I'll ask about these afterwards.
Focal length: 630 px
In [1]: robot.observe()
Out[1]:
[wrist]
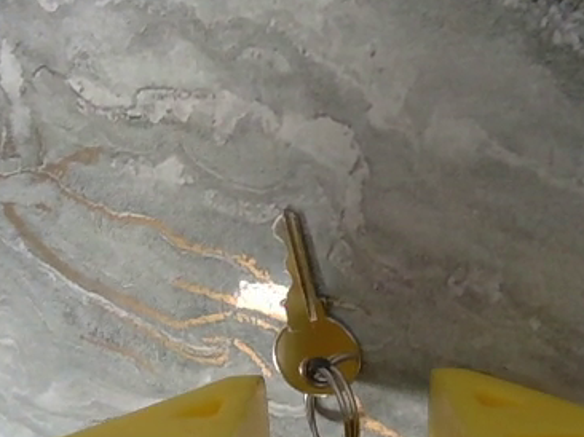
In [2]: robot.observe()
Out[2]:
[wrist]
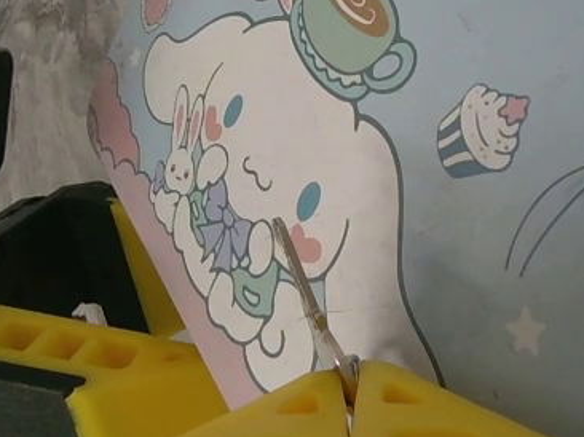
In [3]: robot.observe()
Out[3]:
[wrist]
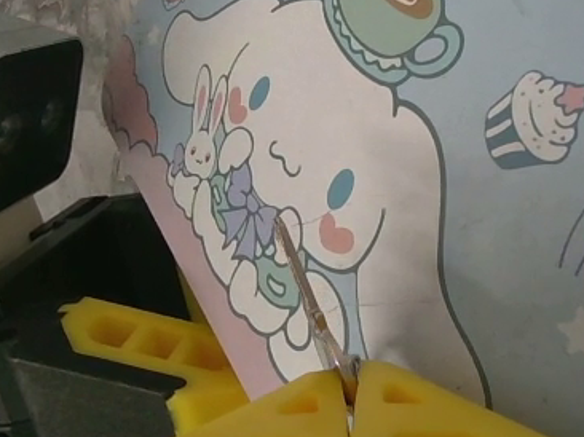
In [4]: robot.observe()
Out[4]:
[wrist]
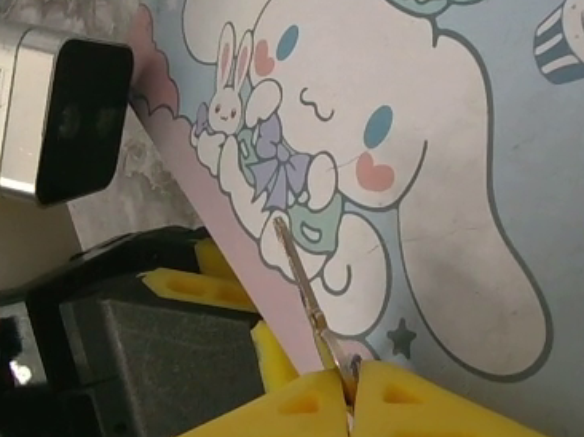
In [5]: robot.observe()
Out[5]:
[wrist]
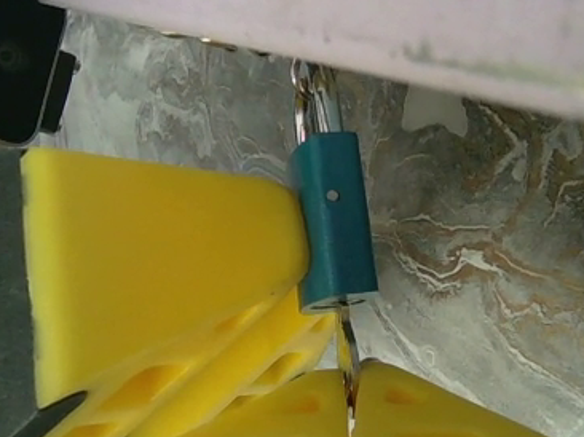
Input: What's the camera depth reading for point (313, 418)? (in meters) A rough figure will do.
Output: ~0.08 m
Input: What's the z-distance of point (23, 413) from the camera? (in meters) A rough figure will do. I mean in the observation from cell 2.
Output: ~0.14 m
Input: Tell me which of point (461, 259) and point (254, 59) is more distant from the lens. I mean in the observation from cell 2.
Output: point (254, 59)
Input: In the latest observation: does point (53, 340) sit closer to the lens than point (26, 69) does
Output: yes
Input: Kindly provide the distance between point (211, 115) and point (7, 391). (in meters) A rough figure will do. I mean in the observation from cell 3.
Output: ~0.07 m
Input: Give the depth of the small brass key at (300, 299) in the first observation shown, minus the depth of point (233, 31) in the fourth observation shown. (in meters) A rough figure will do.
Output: -0.05 m
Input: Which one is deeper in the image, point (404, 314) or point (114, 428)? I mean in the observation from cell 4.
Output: point (114, 428)
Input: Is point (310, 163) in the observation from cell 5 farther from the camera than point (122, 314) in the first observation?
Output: no
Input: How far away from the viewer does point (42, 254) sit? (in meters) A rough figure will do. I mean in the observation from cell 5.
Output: ~0.08 m
